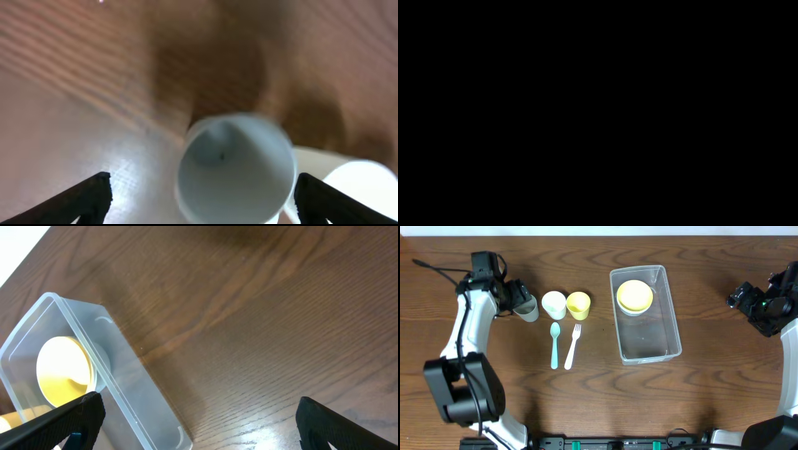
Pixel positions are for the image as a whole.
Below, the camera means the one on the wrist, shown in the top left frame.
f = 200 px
1. How far does the white cup at (357, 187) sit from point (129, 68)? Answer in a sentence.
Measured point to point, point (129, 68) and the white cup at (357, 187) are 209 millimeters apart.
2. the depth at the white cup at (357, 187)? Answer in a sentence.
The depth of the white cup at (357, 187) is 145 millimeters.
3. Of point (322, 111) and point (39, 146), which lies nearer to the camera? Answer in a sentence.
Between point (39, 146) and point (322, 111), the nearer to the camera turns out to be point (39, 146).
4. Can you estimate how far point (286, 131) is from the grey cup at (235, 168)? Answer in a sentence.
The grey cup at (235, 168) and point (286, 131) are 72 millimeters apart.
5. distance from point (39, 146) to point (236, 53)? Answer in a sentence.
The actual distance between point (39, 146) and point (236, 53) is close to 205 millimeters.
6. Need depth of the grey cup at (235, 168) from the camera. Answer in a sentence.
The grey cup at (235, 168) has a depth from the camera of 193 millimeters.
7. 80 millimeters — is point (236, 53) closer than that to the camera?
no
